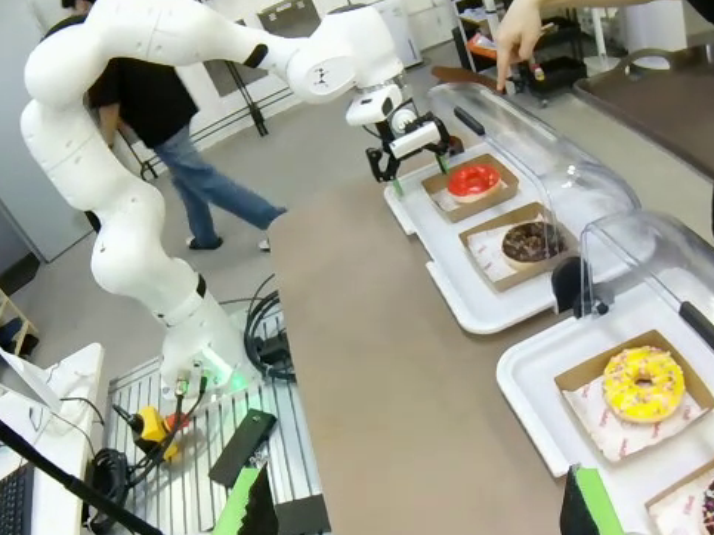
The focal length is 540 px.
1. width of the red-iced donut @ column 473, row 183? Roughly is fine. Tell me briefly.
My estimate is 9 cm.
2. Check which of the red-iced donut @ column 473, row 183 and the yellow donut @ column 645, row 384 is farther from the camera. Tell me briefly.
The red-iced donut is farther.
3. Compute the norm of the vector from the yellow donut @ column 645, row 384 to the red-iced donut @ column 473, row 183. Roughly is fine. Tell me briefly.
They're about 49 cm apart.
